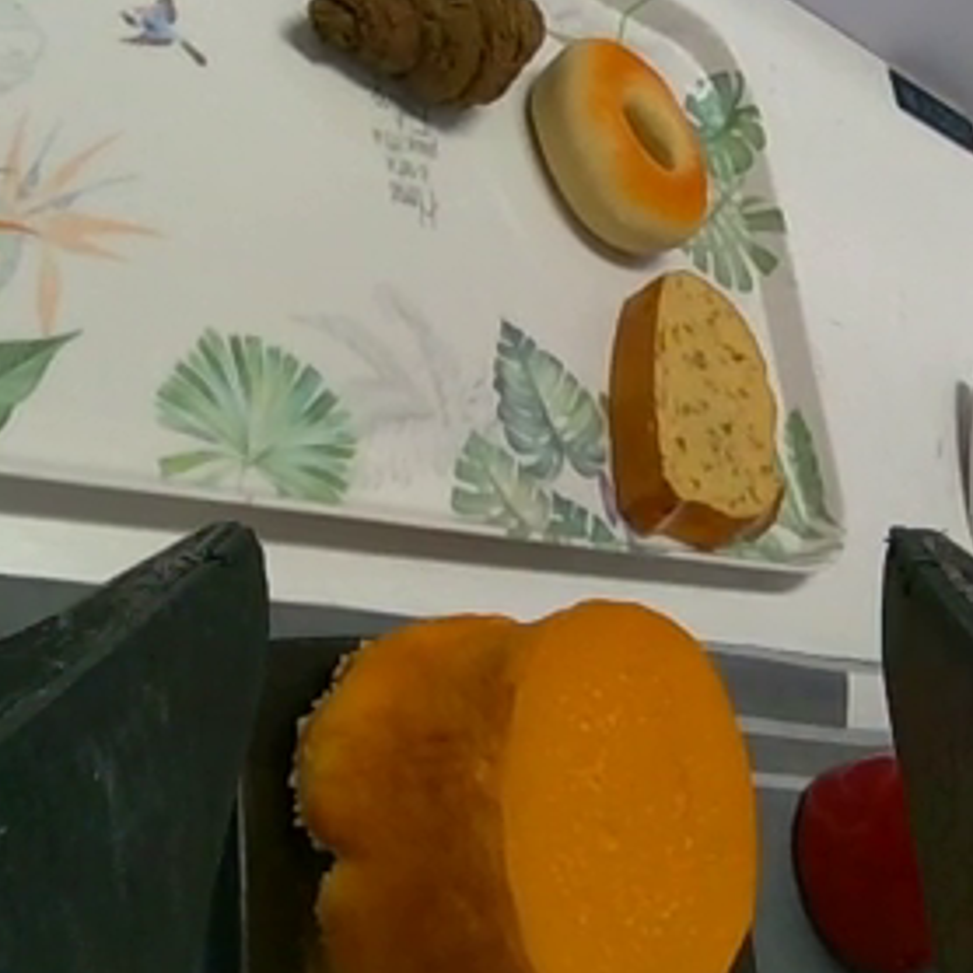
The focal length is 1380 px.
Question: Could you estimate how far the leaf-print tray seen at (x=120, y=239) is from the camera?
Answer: The leaf-print tray seen at (x=120, y=239) sits about 42.8 cm away.

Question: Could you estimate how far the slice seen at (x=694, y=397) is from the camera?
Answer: The slice seen at (x=694, y=397) sits about 57.0 cm away.

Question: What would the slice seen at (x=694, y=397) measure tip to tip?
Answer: About 11.8 cm.

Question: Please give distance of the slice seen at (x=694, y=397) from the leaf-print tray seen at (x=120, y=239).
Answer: About 24.0 cm.

